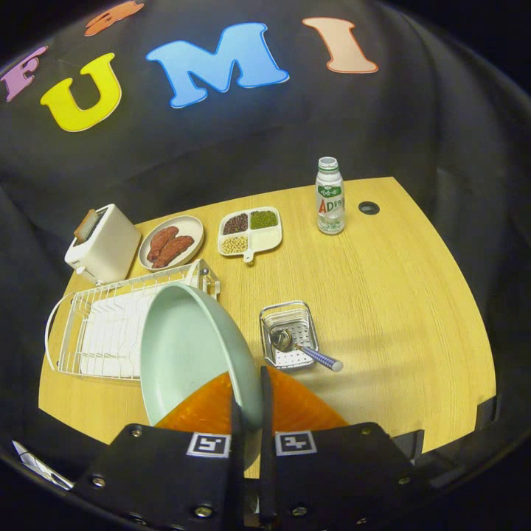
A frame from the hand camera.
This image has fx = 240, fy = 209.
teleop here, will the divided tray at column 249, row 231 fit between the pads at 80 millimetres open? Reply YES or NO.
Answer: NO
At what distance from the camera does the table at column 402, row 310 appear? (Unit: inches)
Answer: Looks like 14.4 inches.
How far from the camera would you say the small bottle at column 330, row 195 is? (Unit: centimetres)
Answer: Looks like 42.8 centimetres.
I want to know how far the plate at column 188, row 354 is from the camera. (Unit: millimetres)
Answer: Estimated at 205 millimetres.
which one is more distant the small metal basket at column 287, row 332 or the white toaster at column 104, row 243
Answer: That's the white toaster.
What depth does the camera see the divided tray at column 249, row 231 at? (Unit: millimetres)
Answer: The camera is 571 millimetres from the divided tray at column 249, row 231.
